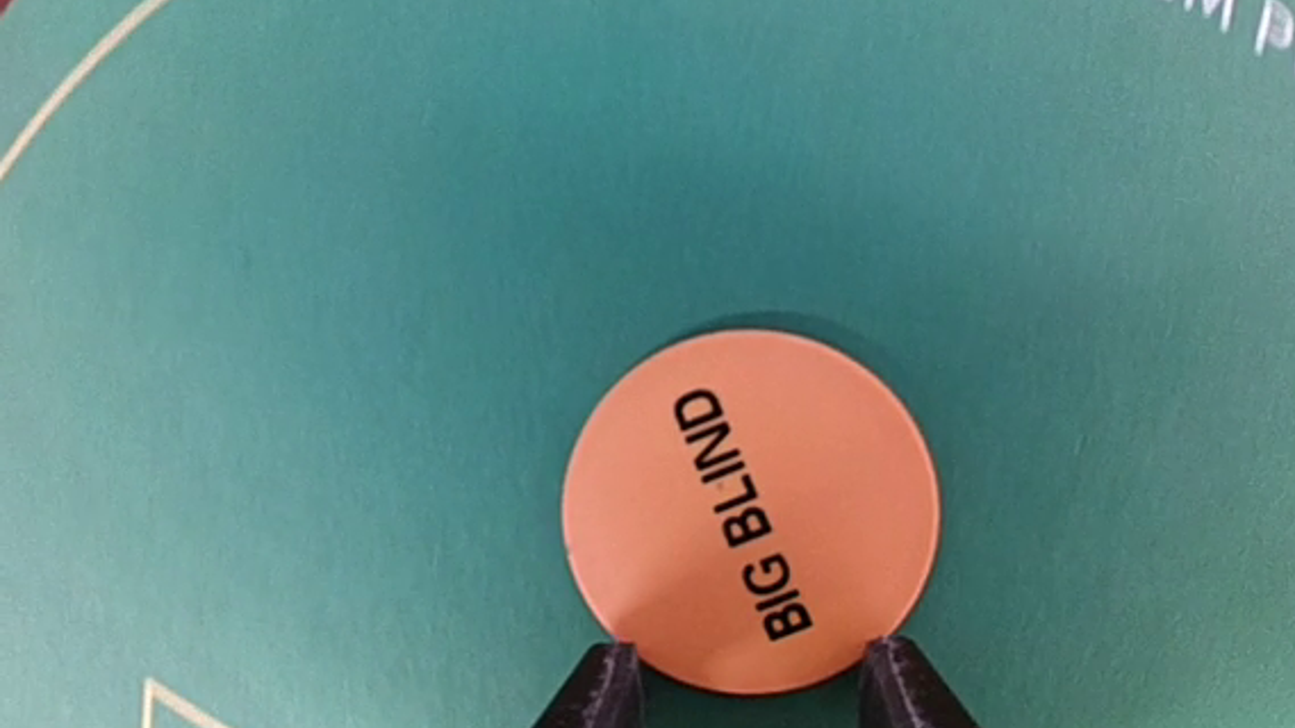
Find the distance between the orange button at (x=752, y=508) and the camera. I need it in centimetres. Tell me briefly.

The estimated depth of the orange button at (x=752, y=508) from the camera is 9.2 centimetres.

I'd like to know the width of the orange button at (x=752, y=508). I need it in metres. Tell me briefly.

To fit around the orange button at (x=752, y=508), the fingers should spread 0.048 metres.

